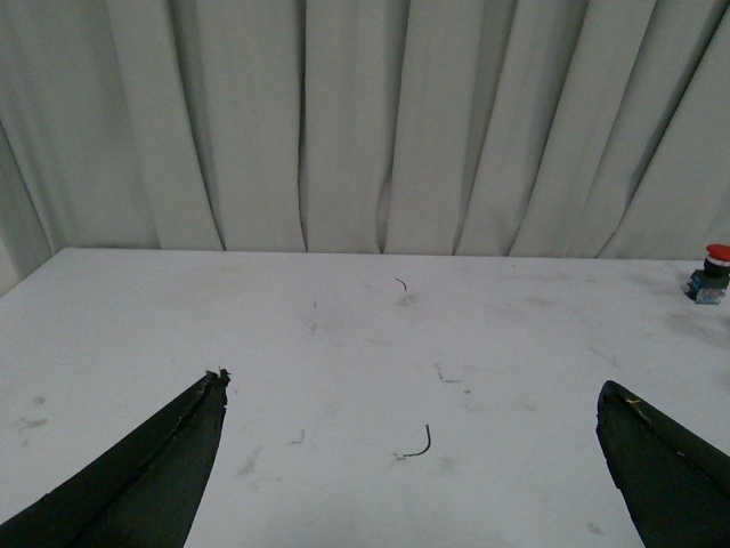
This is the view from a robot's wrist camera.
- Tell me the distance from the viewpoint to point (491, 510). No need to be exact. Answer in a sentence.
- Along the camera's viewing axis, point (491, 510) is 35 cm out.
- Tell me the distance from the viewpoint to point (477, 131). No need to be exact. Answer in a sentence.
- Along the camera's viewing axis, point (477, 131) is 59 cm out.
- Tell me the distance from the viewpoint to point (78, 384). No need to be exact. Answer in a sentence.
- Along the camera's viewing axis, point (78, 384) is 45 cm out.
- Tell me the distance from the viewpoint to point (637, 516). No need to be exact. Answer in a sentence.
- Along the camera's viewing axis, point (637, 516) is 9 cm out.
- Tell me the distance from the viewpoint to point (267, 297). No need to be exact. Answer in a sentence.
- Along the camera's viewing axis, point (267, 297) is 59 cm out.
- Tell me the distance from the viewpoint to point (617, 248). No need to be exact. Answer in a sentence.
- Along the camera's viewing axis, point (617, 248) is 70 cm out.
